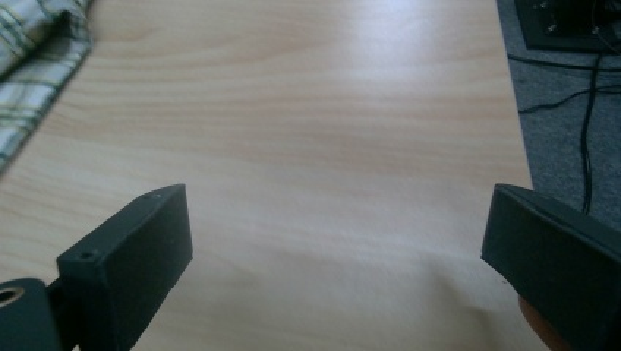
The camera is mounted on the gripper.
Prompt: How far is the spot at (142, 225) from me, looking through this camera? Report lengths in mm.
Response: The spot at (142, 225) sits about 67 millimeters away.

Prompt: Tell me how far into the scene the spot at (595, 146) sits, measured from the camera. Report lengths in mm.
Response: Roughly 917 millimeters.

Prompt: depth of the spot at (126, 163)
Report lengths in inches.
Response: That's 5.6 inches.

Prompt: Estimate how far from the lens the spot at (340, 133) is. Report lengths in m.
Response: 0.146 meters or so.

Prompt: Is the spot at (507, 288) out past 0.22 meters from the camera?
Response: No.

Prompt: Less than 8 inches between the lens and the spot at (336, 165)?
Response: Yes.

